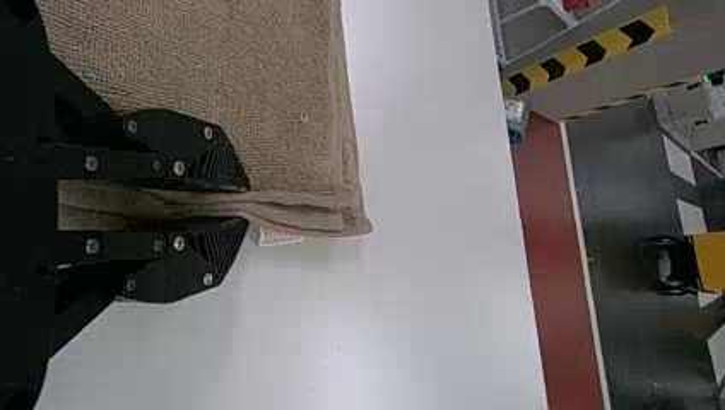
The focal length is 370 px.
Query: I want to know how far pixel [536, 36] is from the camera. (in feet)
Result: 6.6 feet
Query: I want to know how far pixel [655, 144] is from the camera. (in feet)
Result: 15.2 feet
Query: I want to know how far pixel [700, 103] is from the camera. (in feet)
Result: 17.0 feet
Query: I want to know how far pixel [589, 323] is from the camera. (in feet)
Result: 7.9 feet
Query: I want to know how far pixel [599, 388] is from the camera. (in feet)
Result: 7.7 feet
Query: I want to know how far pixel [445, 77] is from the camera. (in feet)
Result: 1.2 feet
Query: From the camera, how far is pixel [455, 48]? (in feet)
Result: 1.2 feet
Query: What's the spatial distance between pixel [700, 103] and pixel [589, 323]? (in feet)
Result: 15.6 feet
